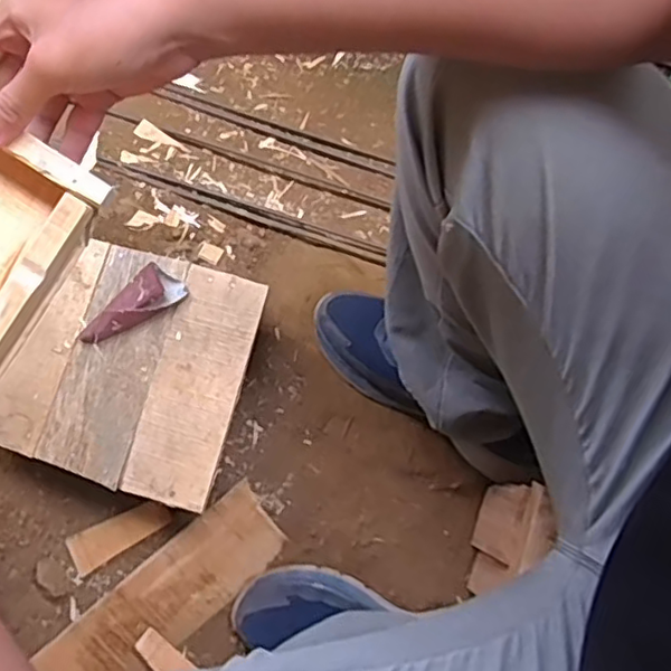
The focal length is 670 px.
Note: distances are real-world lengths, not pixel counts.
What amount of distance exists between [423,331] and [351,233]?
26.4 cm

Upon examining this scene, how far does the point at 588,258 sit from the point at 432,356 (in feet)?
0.889

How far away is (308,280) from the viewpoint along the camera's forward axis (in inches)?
32.93

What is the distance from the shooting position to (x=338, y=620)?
65.2 centimetres

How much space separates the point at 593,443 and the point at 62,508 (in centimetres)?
56.8

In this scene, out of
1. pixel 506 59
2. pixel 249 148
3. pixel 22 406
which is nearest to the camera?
pixel 506 59

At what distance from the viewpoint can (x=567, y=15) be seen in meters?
0.312

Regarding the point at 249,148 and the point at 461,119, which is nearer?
the point at 461,119

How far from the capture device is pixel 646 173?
0.378 metres

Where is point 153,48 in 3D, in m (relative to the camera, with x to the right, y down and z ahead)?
(-0.091, -0.145, 0.310)

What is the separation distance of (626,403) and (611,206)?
13.4 centimetres

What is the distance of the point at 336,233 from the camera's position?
0.874 meters

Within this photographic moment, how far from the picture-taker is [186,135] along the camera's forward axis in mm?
903

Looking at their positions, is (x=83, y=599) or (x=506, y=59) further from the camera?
(x=83, y=599)

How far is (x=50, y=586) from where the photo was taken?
29.96 inches

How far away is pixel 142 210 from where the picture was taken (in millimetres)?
827

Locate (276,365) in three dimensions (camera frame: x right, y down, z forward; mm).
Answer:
(-70, 29, 780)

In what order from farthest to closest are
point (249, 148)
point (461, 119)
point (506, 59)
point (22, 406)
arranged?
point (249, 148) > point (22, 406) > point (461, 119) > point (506, 59)

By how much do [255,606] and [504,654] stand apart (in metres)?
0.343

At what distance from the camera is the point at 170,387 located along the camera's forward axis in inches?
26.89

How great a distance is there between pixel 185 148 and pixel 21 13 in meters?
0.602

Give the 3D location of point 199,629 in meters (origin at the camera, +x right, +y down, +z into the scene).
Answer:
(-0.153, 0.309, 0.779)

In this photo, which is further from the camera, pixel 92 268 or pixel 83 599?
pixel 83 599
